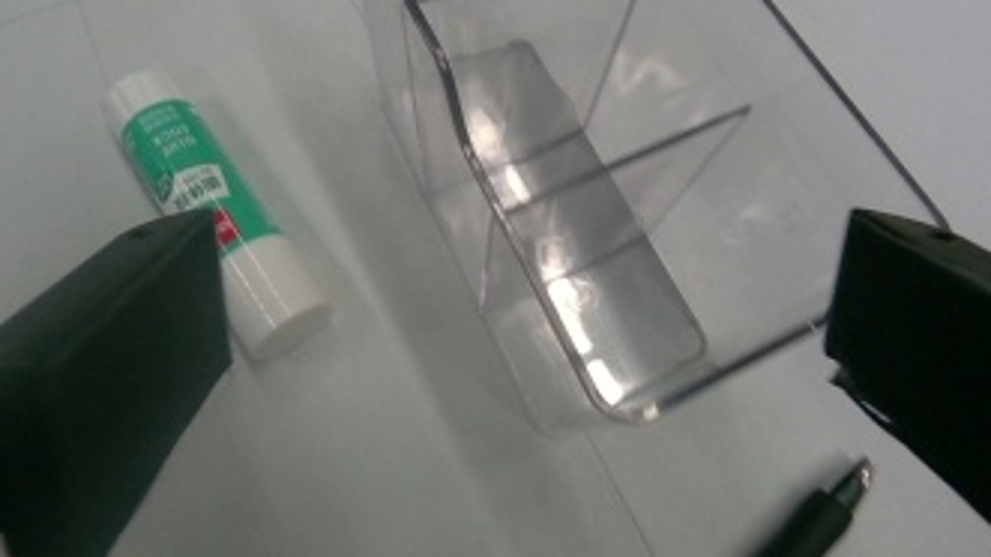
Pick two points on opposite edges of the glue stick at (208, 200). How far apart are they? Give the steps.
True size ~ 9.7 cm
Endpoints: (132, 76), (295, 342)
Apparent size = sqrt((295 - 132)**2 + (342 - 76)**2) = 312 px
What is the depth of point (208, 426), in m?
0.19
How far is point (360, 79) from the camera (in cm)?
23.1
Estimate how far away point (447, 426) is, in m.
0.19
